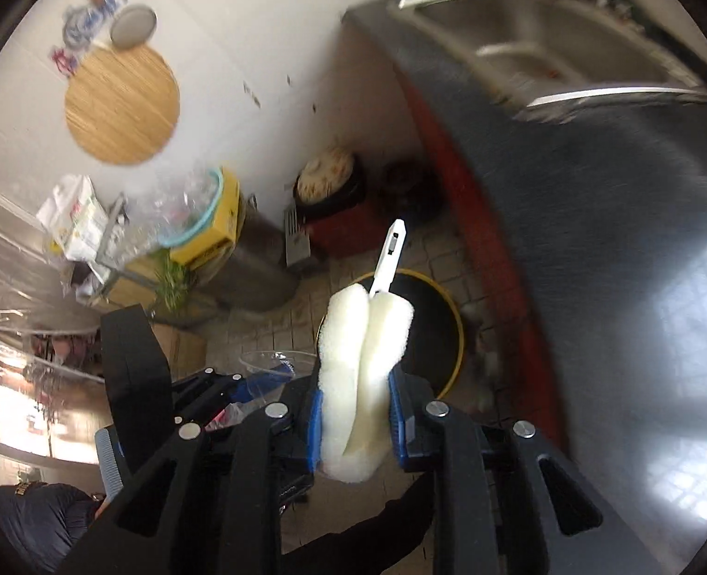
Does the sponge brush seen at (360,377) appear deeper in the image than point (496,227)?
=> No.
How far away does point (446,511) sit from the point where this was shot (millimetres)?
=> About 43 mm.
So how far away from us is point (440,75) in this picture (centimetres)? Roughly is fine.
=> About 22 cm.
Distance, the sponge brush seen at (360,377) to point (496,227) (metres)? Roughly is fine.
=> About 0.12 m.
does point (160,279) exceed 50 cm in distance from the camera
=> Yes.
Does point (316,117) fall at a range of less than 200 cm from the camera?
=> Yes.
